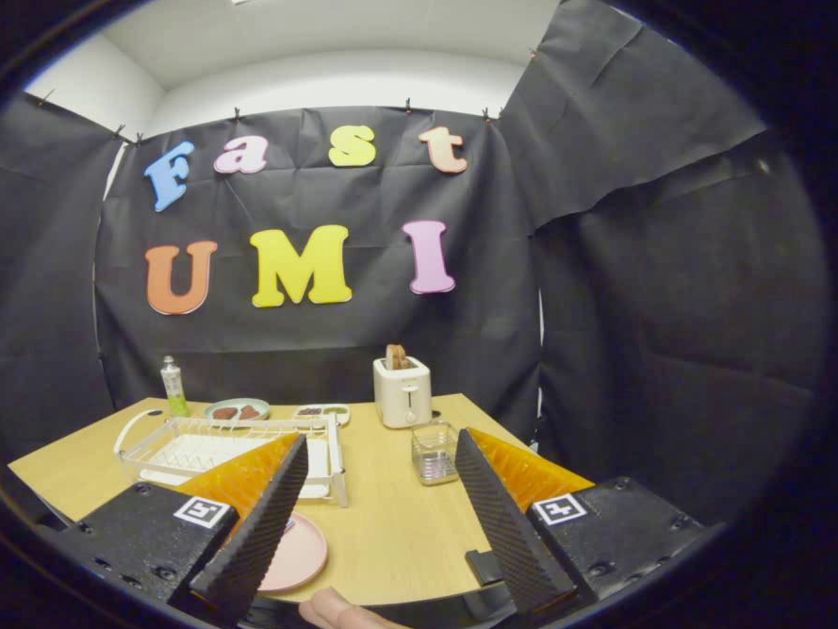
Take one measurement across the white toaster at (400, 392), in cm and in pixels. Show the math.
Real size ≈ 13.7 cm
Edges: (374, 394), (430, 390)
Size in the image = √((430 - 374)² + (394 - 390)²) = 56 px
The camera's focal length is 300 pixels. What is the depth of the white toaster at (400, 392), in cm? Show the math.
Distance from the camera = focal length × real size / size in the image = 300 × 13.7 / 56 = 73.4 cm
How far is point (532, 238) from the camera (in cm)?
105.4
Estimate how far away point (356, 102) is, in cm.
103.0
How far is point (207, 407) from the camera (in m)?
0.769
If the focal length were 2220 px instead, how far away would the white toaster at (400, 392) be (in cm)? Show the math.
Distance from the camera = focal length × real size / size in the image = 2220 × 13.7 / 56 = 543.1 cm
